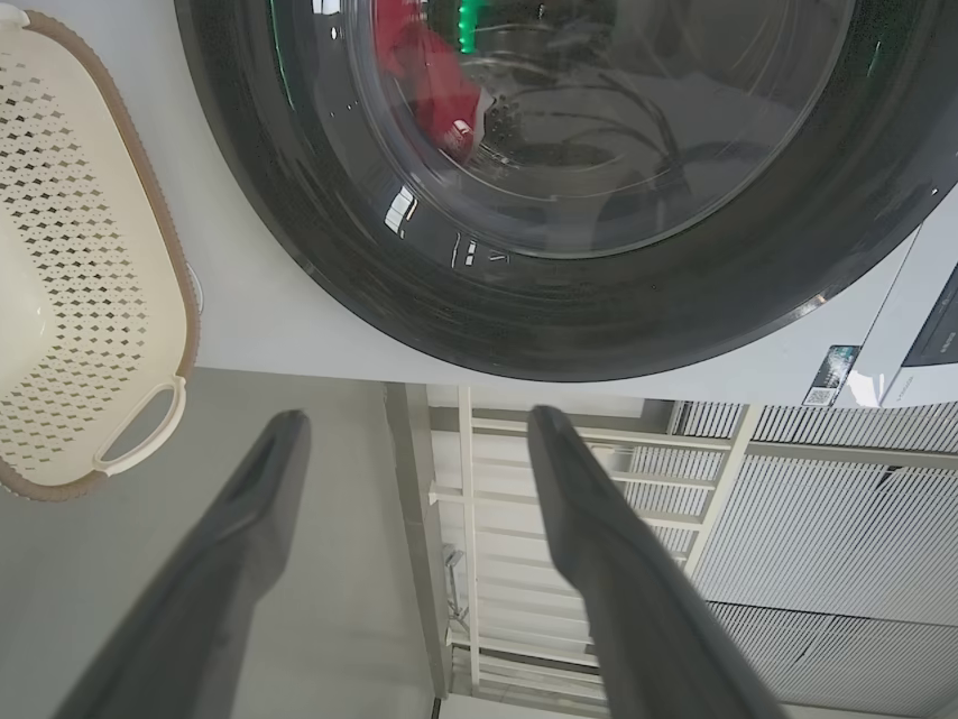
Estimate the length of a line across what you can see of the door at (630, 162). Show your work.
Real span ≈ 46.7 cm
Endpoints: (227, 162), (957, 162)
Span in pixels = 957 - 227 = 730 px
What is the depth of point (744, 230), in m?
0.375
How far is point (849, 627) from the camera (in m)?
2.151
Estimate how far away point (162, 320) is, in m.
0.516
